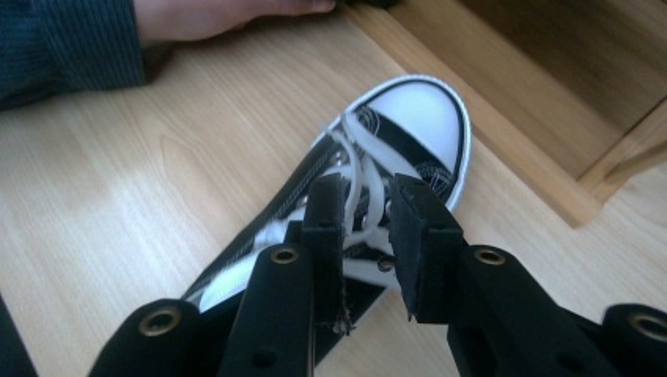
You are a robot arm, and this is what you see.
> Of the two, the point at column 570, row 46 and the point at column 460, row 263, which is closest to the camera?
The point at column 460, row 263 is closest.
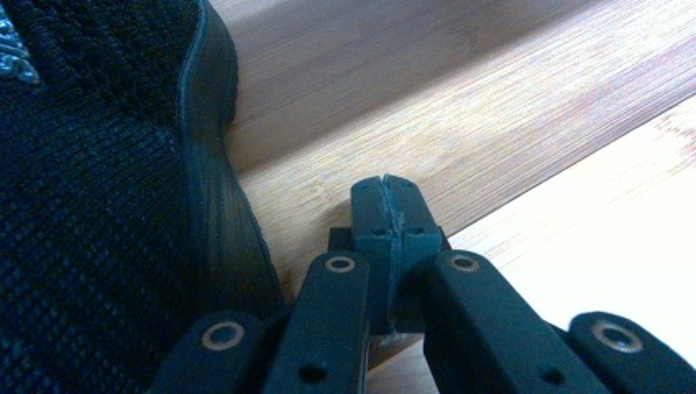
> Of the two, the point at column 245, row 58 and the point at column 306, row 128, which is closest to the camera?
The point at column 306, row 128 is closest.
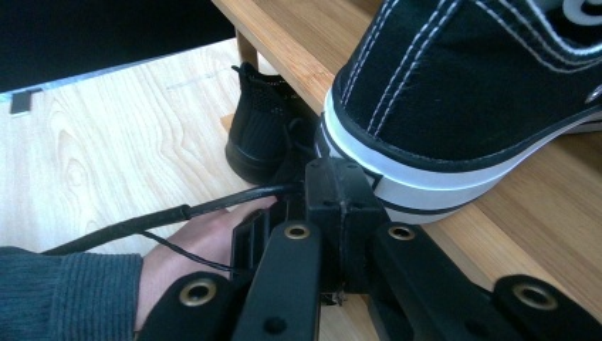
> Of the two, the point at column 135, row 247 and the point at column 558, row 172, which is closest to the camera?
The point at column 558, row 172 is closest.
